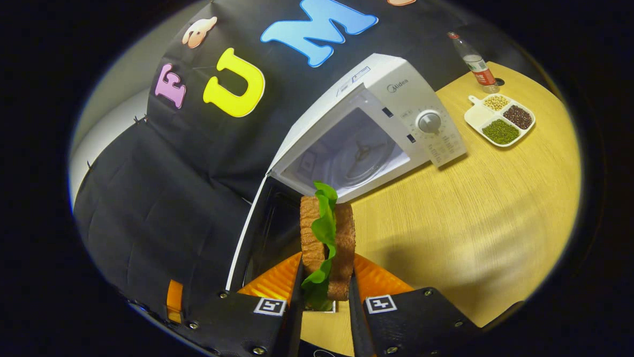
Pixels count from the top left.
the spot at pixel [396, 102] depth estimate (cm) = 21.3
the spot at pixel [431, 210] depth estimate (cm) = 26.0
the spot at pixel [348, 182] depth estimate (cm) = 43.1
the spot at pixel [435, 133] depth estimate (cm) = 23.2
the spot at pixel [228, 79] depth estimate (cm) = 54.2
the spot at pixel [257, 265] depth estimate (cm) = 23.7
